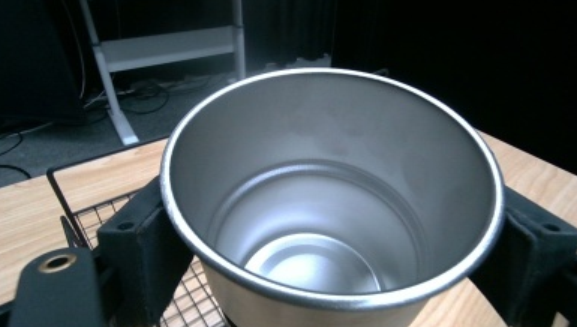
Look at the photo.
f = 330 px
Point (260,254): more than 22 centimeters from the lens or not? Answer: No.
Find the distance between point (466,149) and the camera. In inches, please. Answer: Roughly 3.0 inches.
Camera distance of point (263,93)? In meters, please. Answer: Roughly 0.092 meters.
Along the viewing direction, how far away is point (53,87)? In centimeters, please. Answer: Roughly 132.5 centimeters.
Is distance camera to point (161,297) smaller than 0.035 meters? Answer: No.
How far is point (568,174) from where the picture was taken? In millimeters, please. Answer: Roughly 441 millimeters.
